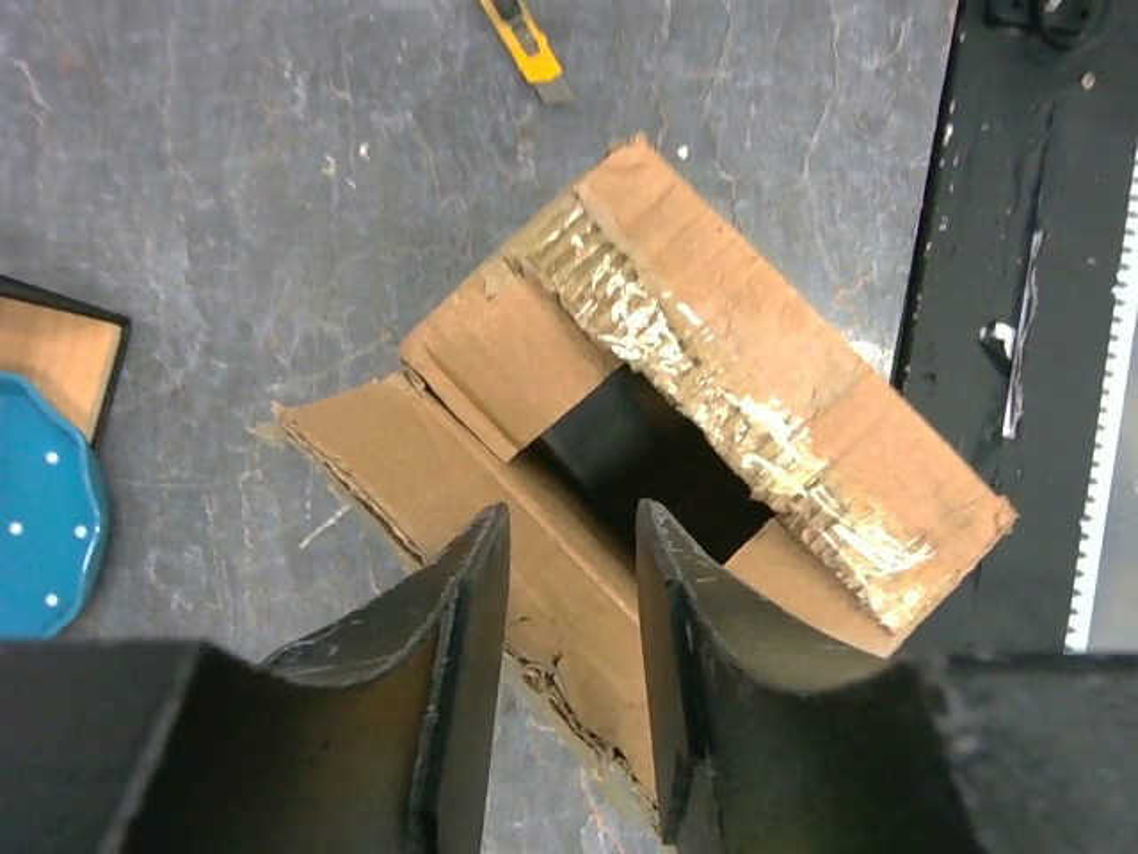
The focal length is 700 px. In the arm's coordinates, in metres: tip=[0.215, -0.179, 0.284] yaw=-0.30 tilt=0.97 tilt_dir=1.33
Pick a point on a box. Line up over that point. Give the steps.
Box: at (626, 274)
Going straight down, the gripper lands at: (609, 504)
Offset right in the image ≈ 0.011 m
Offset up in the image ≈ 0.070 m
Image right, in the arm's axes = (cos(yaw), sin(yaw)) = (cos(-0.30), sin(-0.30)) = (0.955, -0.296)
Image up, in the arm's axes = (-sin(yaw), cos(yaw)) = (0.296, 0.955)
Move = offset right × image right + offset up × image up = 0.011 × (0.955, -0.296) + 0.070 × (0.296, 0.955) = (0.031, 0.064) m
Goal = tip + move = (0.215, -0.179) + (0.031, 0.064) = (0.246, -0.115) m
Length of the move = √(0.031² + 0.064²) = 0.071 m
Lined up before moving (within 0.02 m)? 0.071 ≥ 0.02, so no
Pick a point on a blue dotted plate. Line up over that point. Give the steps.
Blue dotted plate: at (54, 499)
Going straight down, the gripper lands at: (609, 504)
Offset right in the image ≈ -0.335 m
Offset up in the image ≈ 0.002 m
Image right, in the arm's axes = (cos(yaw), sin(yaw)) = (cos(-0.30), sin(-0.30)) = (0.955, -0.296)
Image up, in the arm's axes = (-sin(yaw), cos(yaw)) = (0.296, 0.955)
Move = offset right × image right + offset up × image up = -0.335 × (0.955, -0.296) + 0.002 × (0.296, 0.955) = (-0.319, 0.101) m
Goal = tip + move = (0.215, -0.179) + (-0.319, 0.101) = (-0.104, -0.078) m
Length of the move = √((-0.319)² + 0.101²) = 0.335 m
Lined up before moving (within 0.02 m)? 0.335 ≥ 0.02, so no
